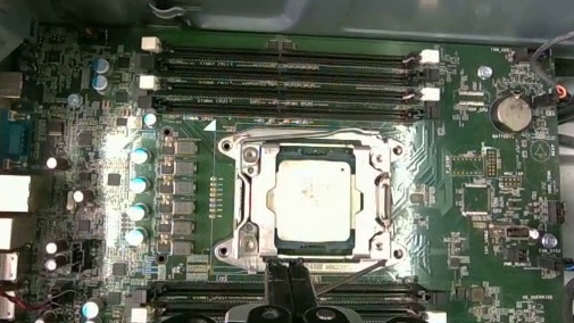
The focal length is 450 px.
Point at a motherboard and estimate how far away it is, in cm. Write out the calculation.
Location: (200, 155)
Opposite edges: (48, 199), (558, 199)
Span in pixels = 558 − 48 = 510 px
Actual span ≈ 28.5 cm
Depth = focal length × actual span / span in pixels = 450 × 28.5 / 510 = 25.1 cm
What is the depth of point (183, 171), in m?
0.238
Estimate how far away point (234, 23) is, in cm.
24.9
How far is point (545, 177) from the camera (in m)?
0.258
